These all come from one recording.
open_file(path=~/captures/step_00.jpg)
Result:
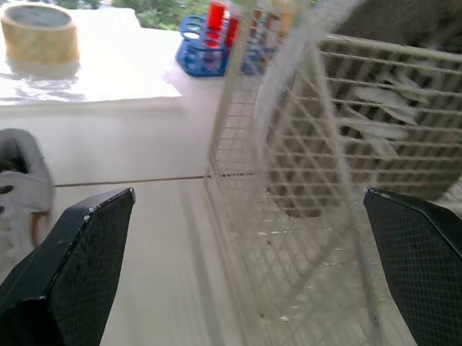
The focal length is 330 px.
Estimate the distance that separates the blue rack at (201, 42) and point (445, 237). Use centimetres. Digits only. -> 51.3
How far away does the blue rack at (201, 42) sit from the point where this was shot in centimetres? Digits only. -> 52.1
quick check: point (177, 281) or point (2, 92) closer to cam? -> point (177, 281)
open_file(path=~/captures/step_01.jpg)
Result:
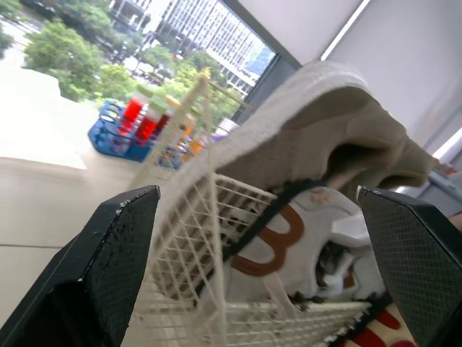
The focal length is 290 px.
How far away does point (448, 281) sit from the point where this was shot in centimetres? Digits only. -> 6.2
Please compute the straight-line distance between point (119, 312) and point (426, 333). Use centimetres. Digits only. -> 7.7
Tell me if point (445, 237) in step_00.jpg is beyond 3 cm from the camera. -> yes
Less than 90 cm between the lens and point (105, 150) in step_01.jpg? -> yes
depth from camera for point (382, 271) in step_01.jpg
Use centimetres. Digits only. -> 8.9
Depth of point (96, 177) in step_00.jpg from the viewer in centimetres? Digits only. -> 31.6
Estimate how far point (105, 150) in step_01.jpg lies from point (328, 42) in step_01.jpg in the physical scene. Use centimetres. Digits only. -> 112.4
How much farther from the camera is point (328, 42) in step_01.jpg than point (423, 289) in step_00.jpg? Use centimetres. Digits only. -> 117.5
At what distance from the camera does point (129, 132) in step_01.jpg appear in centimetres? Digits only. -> 54.2
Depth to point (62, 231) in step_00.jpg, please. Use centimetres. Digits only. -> 6.6
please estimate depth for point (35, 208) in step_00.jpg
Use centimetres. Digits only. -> 22.6
